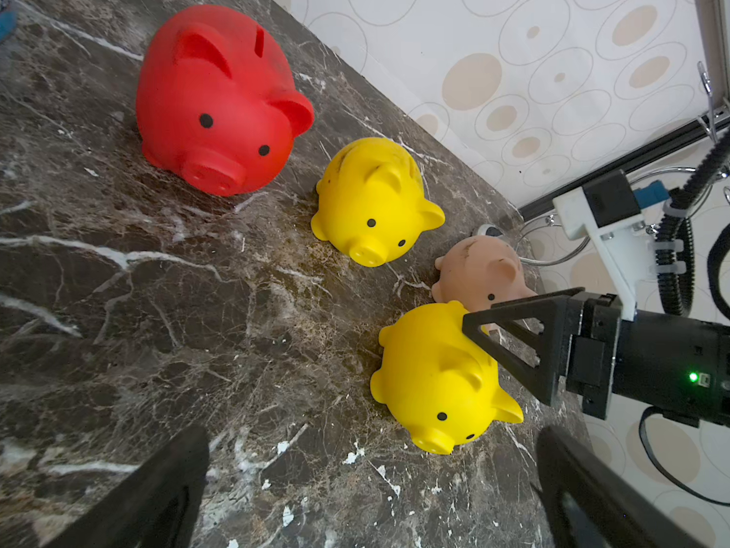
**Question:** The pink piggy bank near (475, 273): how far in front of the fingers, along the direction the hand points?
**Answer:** Approx. 27.5 centimeters.

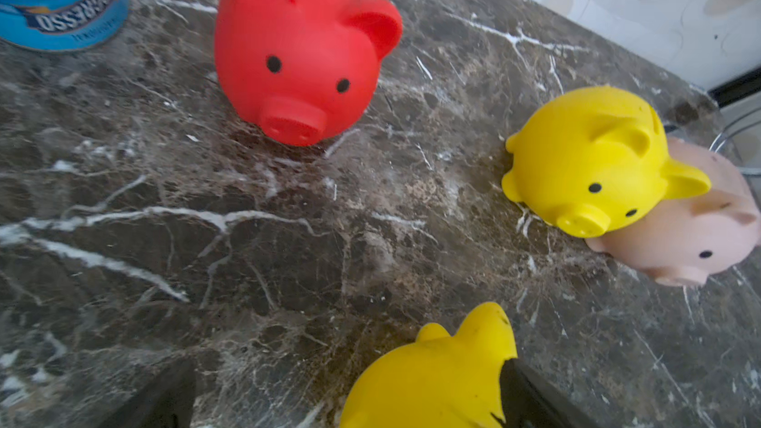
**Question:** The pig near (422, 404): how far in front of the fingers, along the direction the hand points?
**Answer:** Approx. 1.3 centimeters.

